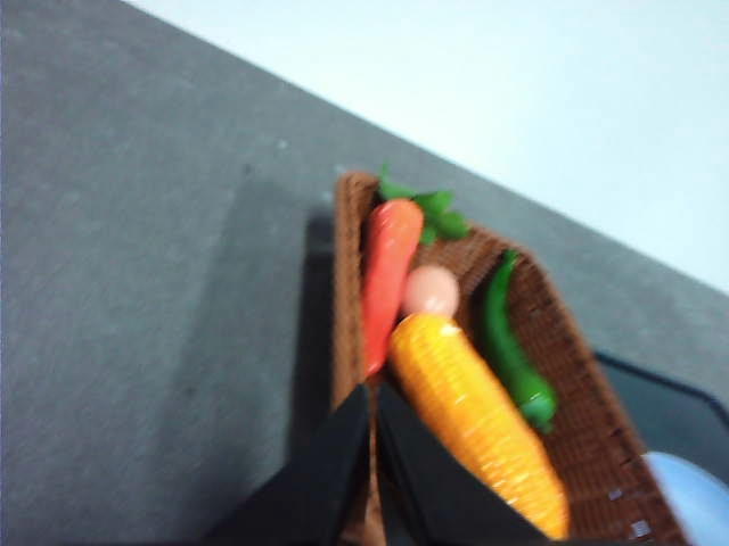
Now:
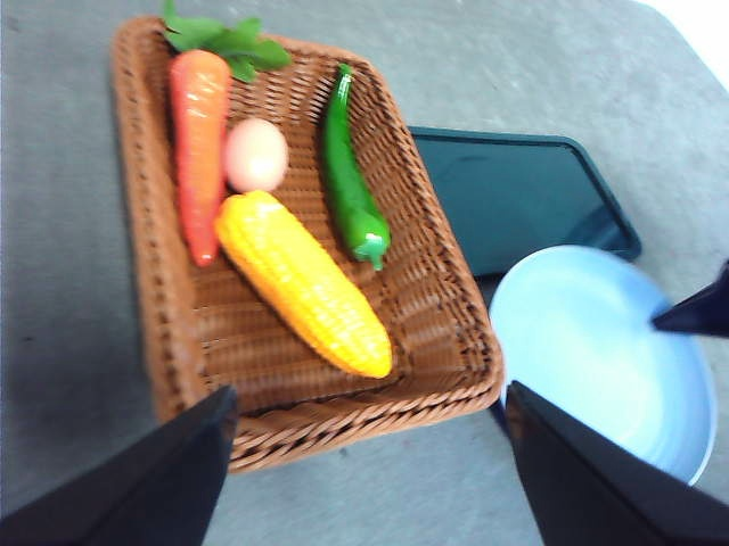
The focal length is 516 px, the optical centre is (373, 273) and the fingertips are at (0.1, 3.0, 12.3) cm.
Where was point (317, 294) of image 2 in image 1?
[492, 423]
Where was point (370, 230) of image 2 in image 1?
[535, 391]
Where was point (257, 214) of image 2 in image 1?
[439, 331]
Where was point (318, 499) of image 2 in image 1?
out of view
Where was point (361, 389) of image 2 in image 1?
out of view
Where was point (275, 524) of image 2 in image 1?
out of view
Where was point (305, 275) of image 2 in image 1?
[482, 401]
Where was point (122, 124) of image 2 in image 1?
[338, 229]
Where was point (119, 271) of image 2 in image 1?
[286, 360]
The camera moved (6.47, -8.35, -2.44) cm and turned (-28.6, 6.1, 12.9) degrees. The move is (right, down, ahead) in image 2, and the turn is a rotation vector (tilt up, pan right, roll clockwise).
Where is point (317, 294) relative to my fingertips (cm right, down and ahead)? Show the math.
Match in image 1: (492, 423)
Lens distortion: small
Without the rotation = (492, 423) rotated by (28.6, -6.1, -12.9) degrees = (435, 138)
Shift in y = 138 - 294 = -156 px
Pixels from centre = 138 - 273 = -135 px
Depth = (focal length × move down - pixels from centre × move ahead) / shift = (516 × (-8.35) - (-135) × (-2.44)) / (-156) = (-4308.6 - 329.4) / (-156) = -4638 / (-156) = 29.7 cm
Right of the camera = (x - centre x) × depth / focal length = (317 - 373) × 29.7 / 516 = -3.2 cm
Down from the camera = (y - centre y) × depth / focal length = (294 - 273) × 29.7 / 516 = 1.2 cm
Offset = (right, down, depth) - fingertips = (-3.2, 1.2, 29.7) - (0.1, 3.0, 12.3) = (-3.3, -1.8, 17.4) cm
Between the fingers? no
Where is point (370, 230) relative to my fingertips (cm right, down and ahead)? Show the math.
Match in image 1: (535, 391)
Lens distortion: small
Without the rotation = (535, 391) rotated by (28.6, -6.1, -12.9) degrees = (472, 96)
Shift in y = 96 - 230 = -134 px
Pixels from centre = 96 - 273 = -177 px
Depth = (focal length × move down - pixels from centre × move ahead) / shift = (516 × (-8.35) - (-177) × (-2.44)) / (-134) = (-4308.6 - 431.88) / (-134) = -4740.48 / (-134) = 35.4 cm
Right of the camera = (x - centre x) × depth / focal length = (370 - 373) × 35.4 / 516 = -0.2 cm
Down from the camera = (y - centre y) × depth / focal length = (230 - 273) × 35.4 / 516 = -3.0 cm
Offset = (right, down, depth) - fingertips = (-0.2, -3.0, 35.4) - (0.1, 3.0, 12.3) = (-0.3, -6.0, 23.1) cm
Between the fingers? no
